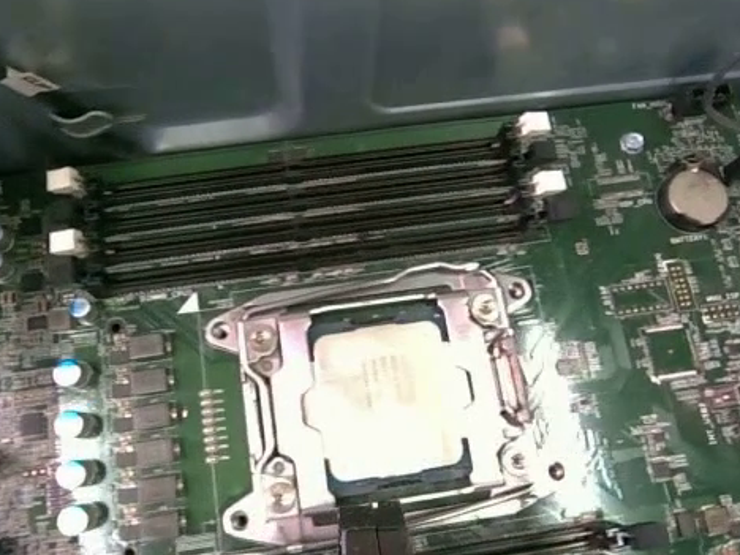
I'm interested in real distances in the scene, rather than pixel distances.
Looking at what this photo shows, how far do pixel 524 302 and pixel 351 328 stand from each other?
0.056 metres

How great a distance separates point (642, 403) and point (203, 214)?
15.0cm

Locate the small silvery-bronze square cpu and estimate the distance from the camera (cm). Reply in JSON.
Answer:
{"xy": [386, 389], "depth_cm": 18.4}

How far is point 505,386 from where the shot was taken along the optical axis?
189mm

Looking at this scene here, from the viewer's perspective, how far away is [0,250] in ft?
0.627

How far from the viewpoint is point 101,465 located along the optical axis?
179 millimetres

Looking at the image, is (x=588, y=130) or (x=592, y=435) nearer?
(x=592, y=435)

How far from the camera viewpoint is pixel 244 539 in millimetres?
176

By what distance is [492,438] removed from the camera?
0.184 m

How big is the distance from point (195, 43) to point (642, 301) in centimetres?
15.7

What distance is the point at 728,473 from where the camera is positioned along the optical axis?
194 millimetres

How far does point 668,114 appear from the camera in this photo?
226 millimetres

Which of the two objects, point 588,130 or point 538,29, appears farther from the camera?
point 588,130

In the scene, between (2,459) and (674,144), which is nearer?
(2,459)

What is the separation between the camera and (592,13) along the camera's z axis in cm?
17.8

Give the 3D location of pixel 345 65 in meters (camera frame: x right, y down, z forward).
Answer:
(-0.007, -0.061, 0.182)

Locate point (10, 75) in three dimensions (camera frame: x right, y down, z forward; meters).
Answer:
(-0.094, -0.053, 0.159)

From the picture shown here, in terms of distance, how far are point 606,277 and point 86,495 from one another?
174 mm
